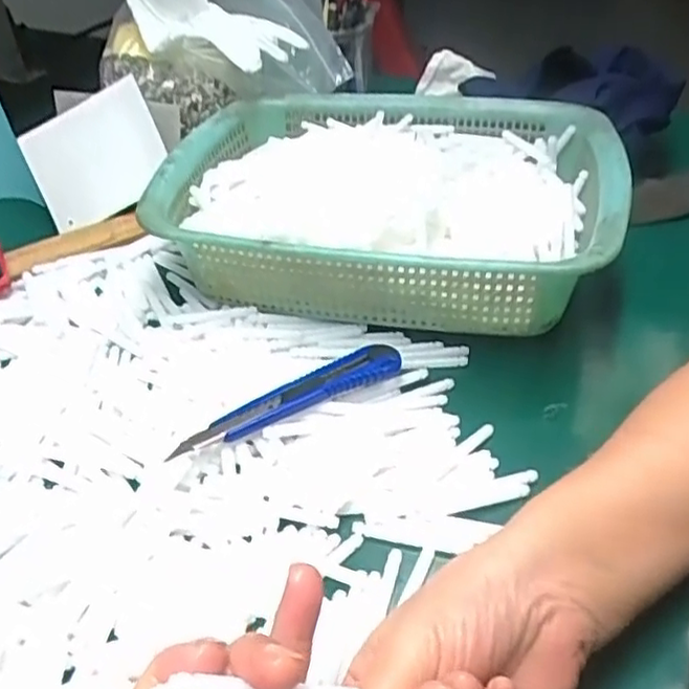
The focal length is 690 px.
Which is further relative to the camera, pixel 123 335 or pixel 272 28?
pixel 272 28

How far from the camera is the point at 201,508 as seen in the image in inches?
13.61

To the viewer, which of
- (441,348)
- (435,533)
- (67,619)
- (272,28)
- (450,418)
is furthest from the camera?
(272,28)

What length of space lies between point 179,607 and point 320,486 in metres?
0.088

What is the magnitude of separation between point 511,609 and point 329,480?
0.133 m

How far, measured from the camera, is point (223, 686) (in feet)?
0.632

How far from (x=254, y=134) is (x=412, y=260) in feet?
0.776

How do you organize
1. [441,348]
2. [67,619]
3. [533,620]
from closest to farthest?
[533,620] < [67,619] < [441,348]

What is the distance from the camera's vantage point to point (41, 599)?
313 mm

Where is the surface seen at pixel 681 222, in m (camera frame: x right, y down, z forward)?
(0.260, -0.094, 0.531)

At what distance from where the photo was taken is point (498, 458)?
36.6 cm

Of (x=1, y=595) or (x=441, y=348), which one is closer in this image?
(x=1, y=595)

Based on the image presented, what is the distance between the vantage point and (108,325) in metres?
0.453

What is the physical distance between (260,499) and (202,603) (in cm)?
5.8

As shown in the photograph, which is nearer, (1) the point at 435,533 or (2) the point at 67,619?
(2) the point at 67,619

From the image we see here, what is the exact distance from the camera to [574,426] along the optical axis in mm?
388

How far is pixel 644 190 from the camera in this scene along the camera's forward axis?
536mm

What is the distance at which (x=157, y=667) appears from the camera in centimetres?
19.9

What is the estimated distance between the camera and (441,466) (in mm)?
364

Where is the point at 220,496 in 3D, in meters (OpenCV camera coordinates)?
(-0.063, 0.078, 0.350)

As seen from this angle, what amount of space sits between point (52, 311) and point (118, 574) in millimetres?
213

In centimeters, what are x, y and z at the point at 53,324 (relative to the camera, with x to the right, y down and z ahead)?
(-19.2, -1.4, 45.5)

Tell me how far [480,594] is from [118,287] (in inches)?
13.42
